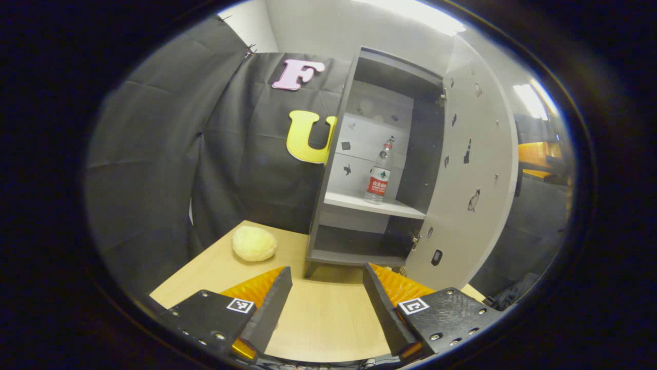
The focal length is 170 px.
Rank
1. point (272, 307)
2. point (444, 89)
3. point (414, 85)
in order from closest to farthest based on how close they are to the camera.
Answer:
1. point (272, 307)
2. point (444, 89)
3. point (414, 85)

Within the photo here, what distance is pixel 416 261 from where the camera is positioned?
0.406m

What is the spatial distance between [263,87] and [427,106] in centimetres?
86.3

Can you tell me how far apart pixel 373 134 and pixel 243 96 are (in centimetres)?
76.0

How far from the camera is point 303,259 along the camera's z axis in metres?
0.602

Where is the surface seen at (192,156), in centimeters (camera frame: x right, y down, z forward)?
(-70.2, -18.2, 63.3)

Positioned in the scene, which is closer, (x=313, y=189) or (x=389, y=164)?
(x=389, y=164)

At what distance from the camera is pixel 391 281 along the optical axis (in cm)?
10.2

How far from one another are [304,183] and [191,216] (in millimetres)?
720

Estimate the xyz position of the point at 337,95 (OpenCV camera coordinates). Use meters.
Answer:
(0.060, -0.597, 0.799)

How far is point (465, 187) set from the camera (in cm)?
28.9

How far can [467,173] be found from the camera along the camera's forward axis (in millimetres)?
286

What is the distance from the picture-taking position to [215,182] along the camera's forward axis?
742 millimetres

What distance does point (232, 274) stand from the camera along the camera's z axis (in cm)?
39.0

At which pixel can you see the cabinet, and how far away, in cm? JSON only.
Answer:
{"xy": [359, 169], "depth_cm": 68.8}

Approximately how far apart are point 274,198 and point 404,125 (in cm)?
76.0

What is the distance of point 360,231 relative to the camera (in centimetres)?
69.2

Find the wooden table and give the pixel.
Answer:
(328, 313)

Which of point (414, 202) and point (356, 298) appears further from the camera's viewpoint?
point (414, 202)
